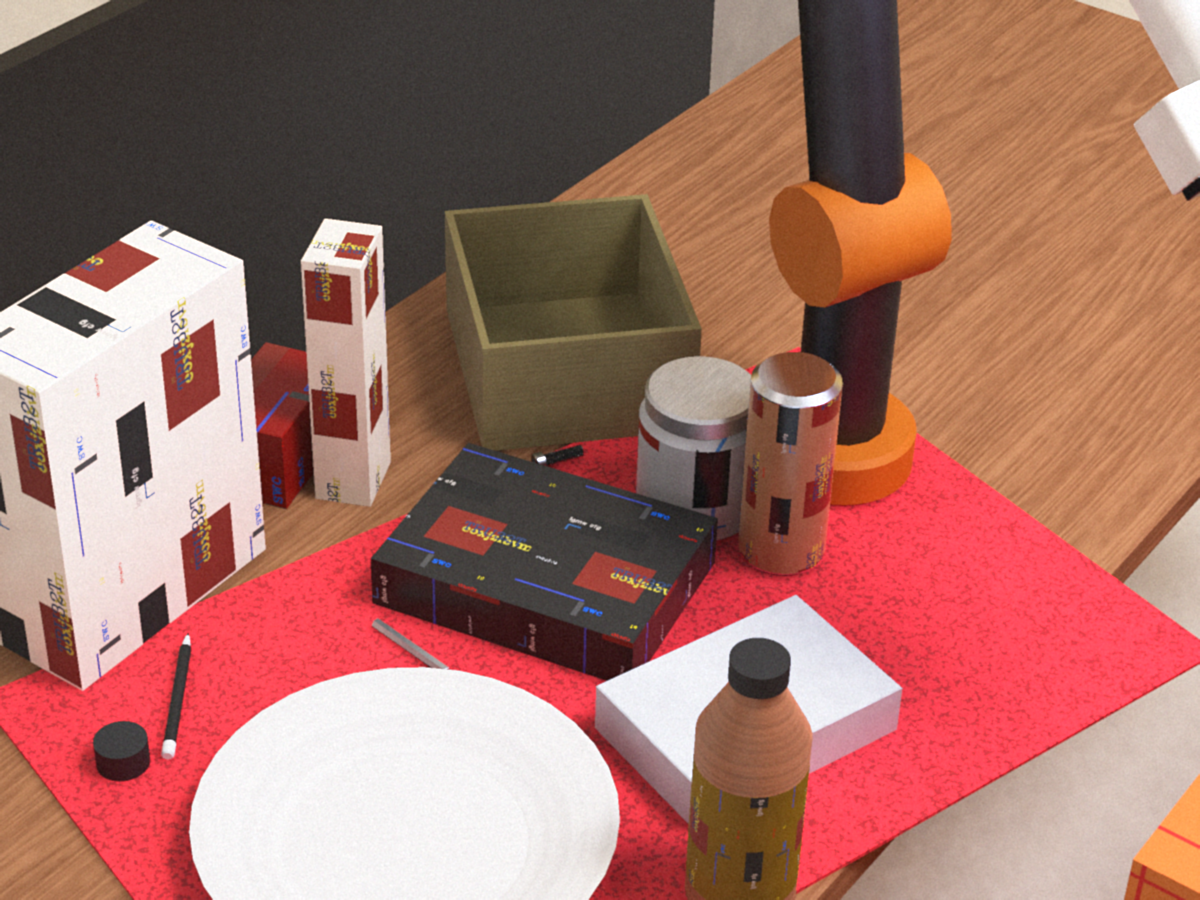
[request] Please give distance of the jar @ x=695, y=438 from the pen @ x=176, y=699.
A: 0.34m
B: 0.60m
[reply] A
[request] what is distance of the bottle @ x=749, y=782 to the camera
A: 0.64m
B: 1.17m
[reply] B
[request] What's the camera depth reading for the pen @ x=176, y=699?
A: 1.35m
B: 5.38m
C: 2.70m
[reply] A
